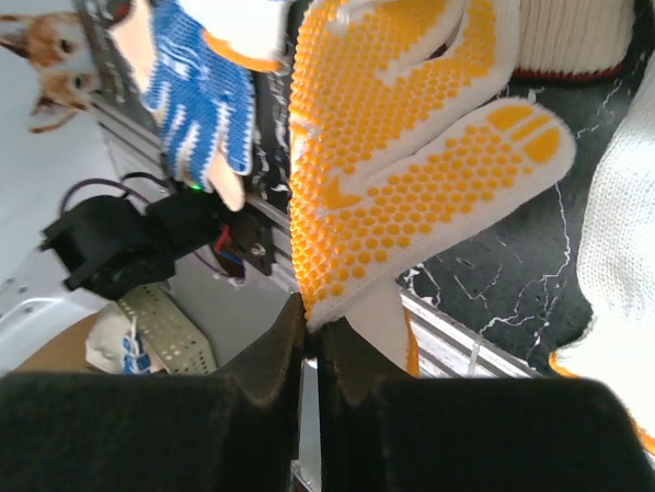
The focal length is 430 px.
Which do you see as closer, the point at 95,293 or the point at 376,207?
the point at 376,207

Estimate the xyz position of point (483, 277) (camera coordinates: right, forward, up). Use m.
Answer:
(0.087, 0.240, -0.018)

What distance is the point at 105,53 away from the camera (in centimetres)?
49.7

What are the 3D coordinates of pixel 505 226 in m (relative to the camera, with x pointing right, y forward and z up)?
(0.088, 0.214, 0.010)

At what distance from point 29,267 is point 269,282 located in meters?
0.214

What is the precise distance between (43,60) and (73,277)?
1.230 feet

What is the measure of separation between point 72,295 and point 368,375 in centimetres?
35.7

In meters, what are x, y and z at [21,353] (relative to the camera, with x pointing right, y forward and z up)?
(-0.260, 0.357, -0.091)

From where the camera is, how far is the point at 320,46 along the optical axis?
0.136 meters

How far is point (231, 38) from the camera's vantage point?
0.928ft

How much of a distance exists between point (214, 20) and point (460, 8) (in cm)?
20.6

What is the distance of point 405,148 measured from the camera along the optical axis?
0.125 meters

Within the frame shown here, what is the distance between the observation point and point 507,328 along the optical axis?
9.60 inches

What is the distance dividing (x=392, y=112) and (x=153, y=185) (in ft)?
1.627

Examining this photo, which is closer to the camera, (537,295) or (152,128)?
(537,295)

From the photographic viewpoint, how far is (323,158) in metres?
0.124

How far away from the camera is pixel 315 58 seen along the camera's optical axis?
0.445 ft

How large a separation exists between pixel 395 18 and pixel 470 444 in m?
0.142

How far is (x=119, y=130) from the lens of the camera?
585 mm

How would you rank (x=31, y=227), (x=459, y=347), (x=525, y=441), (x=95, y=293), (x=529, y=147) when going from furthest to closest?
1. (x=31, y=227)
2. (x=95, y=293)
3. (x=459, y=347)
4. (x=529, y=147)
5. (x=525, y=441)

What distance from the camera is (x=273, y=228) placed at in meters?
0.394

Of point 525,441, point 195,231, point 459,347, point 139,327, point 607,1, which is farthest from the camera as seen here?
point 139,327
